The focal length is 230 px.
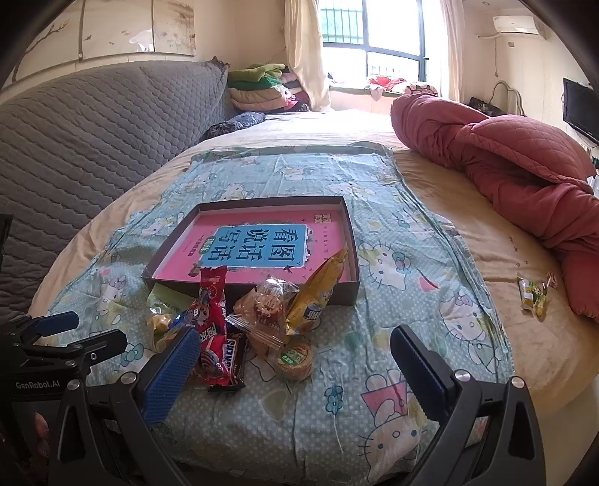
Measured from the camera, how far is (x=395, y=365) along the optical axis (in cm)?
19.9

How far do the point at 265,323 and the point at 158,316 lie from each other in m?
0.139

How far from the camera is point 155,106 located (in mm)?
734

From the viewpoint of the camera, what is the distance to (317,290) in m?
0.226

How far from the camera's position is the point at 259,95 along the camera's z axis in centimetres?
151.3

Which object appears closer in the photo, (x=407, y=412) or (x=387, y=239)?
(x=407, y=412)

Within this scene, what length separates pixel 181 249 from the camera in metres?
0.371

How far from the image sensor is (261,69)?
1.388 m

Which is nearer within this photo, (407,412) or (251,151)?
(407,412)

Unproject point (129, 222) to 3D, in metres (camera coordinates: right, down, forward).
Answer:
(-0.416, -0.099, 0.457)

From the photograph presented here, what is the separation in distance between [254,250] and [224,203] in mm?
159

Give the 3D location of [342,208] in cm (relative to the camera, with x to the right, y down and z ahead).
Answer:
(8.4, -9.7, 40.9)

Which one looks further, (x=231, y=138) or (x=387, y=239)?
(x=231, y=138)

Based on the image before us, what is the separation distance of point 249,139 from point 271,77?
3.865ft

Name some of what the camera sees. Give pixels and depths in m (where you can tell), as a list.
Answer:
- pink book (262, 243): 0.366 m
- yellow packet (318, 292): 0.224 m
- red quilt (524, 165)
- red packet (213, 318): 0.204 m

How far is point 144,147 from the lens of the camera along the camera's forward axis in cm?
72.0

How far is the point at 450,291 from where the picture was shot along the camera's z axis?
267mm

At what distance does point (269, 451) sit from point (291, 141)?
0.950 metres
